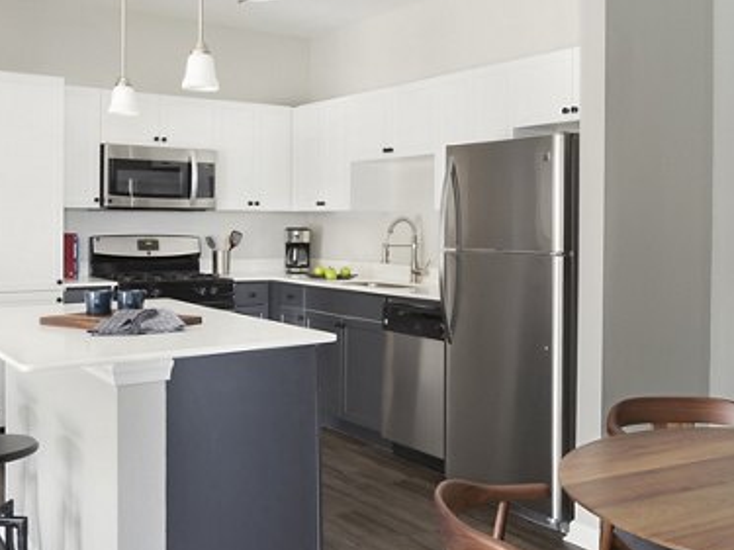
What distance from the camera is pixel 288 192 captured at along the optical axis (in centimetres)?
632

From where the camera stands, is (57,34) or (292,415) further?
(57,34)

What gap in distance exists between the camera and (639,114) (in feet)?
11.3

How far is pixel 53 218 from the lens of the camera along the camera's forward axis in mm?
5213

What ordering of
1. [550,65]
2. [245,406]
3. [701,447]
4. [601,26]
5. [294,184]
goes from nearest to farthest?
[701,447] < [245,406] < [601,26] < [550,65] < [294,184]

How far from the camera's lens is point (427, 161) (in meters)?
5.41

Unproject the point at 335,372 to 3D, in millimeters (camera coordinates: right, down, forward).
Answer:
(-186, 591, 5253)

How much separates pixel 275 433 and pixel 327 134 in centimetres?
343

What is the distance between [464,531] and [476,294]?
2.39 meters

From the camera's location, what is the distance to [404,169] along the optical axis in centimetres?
561

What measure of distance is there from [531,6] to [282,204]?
2.43 m

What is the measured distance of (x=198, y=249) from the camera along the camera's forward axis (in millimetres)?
6228

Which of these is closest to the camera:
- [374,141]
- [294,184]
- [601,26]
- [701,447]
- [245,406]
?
[701,447]

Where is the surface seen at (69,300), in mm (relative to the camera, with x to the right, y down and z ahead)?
(-1769, 147, 5239)

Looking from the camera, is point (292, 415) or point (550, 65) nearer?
point (292, 415)

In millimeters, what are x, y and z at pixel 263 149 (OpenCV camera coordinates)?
(-742, -902, 6175)

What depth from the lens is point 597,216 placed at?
11.1ft

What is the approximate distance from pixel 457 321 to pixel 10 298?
2697mm

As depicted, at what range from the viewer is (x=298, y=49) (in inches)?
264

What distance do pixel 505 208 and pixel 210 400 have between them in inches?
67.2

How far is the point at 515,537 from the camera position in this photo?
11.9 feet

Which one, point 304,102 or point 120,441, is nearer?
point 120,441

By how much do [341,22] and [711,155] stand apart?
3.25 metres
